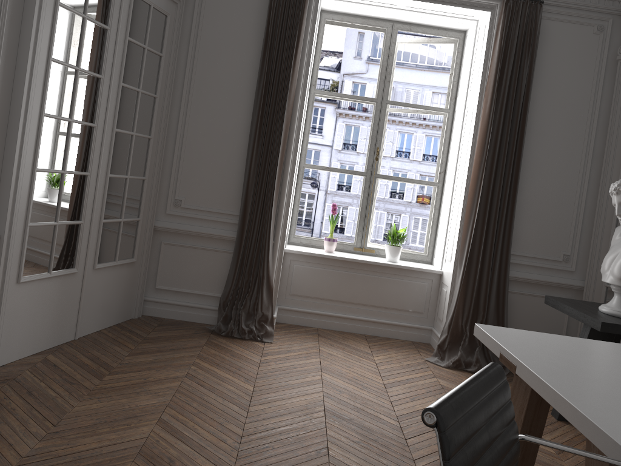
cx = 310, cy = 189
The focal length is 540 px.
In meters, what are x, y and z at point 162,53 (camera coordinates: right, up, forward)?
(-1.19, 1.10, 4.31)

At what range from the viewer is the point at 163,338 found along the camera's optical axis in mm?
4056

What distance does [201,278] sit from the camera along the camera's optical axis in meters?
4.62

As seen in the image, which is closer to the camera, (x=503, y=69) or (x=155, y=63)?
(x=155, y=63)

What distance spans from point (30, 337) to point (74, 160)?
1.15 metres

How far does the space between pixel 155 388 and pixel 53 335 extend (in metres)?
0.91

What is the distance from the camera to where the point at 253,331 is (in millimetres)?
4357

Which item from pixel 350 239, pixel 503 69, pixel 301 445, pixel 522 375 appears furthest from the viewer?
pixel 350 239

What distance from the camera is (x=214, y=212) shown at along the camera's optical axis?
4611 millimetres

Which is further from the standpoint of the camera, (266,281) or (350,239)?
(350,239)

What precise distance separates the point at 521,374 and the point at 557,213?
293 cm

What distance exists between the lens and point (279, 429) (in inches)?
113

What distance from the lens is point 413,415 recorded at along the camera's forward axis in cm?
329

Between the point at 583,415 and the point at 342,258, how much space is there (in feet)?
10.9

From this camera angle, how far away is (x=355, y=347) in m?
4.53

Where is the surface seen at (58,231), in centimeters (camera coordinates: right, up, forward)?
(-163, -27, 346)

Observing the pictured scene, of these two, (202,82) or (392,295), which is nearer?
(202,82)

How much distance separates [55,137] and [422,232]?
5875 millimetres

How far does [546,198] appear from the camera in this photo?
4652 mm

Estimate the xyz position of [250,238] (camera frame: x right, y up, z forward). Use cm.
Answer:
(-50, -41, 453)

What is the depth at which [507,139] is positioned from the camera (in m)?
4.48

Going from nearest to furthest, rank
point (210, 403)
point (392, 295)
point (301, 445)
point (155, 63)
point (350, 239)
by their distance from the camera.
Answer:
point (301, 445) < point (210, 403) < point (155, 63) < point (392, 295) < point (350, 239)

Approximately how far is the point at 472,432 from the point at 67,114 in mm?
3099
